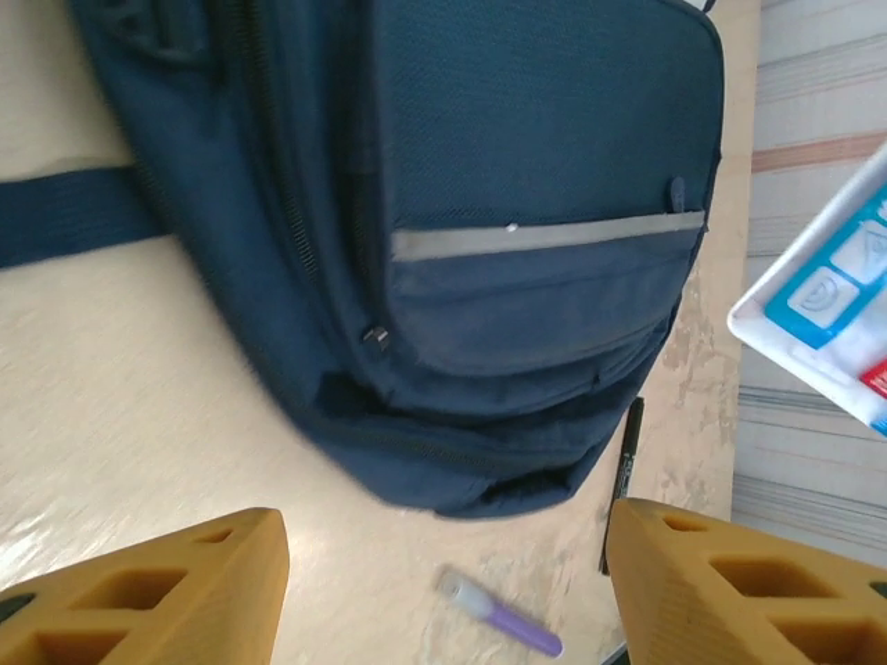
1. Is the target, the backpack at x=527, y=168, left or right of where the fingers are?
right
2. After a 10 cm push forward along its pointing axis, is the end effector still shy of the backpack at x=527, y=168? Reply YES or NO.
YES
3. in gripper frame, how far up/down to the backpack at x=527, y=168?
up: 3.6 cm
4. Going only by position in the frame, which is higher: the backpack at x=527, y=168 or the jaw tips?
the backpack at x=527, y=168
